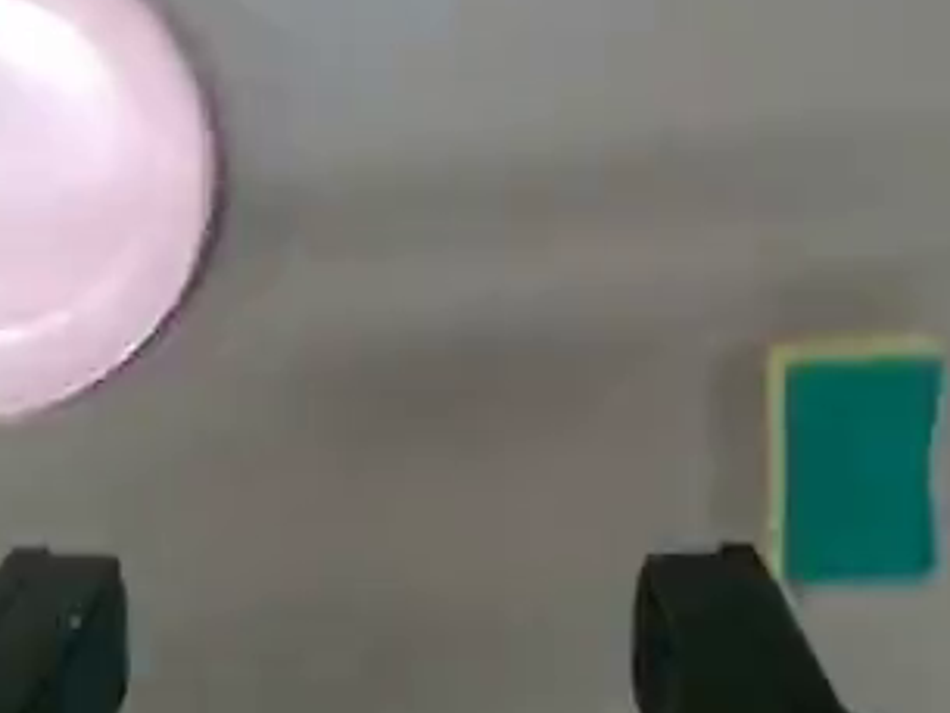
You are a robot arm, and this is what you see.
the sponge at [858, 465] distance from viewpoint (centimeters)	50
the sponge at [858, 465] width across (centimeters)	7
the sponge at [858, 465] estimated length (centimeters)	10
